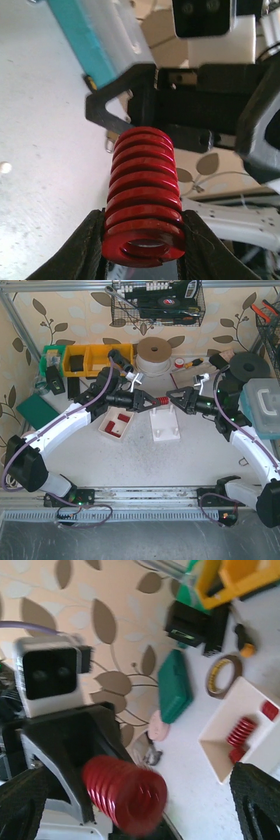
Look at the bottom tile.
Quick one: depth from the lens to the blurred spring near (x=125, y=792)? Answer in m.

0.09

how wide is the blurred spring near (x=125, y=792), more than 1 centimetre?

Yes

